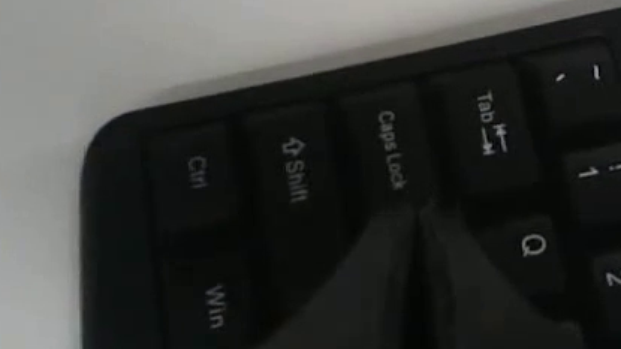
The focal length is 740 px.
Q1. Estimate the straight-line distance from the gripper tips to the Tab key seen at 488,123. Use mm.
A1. 37

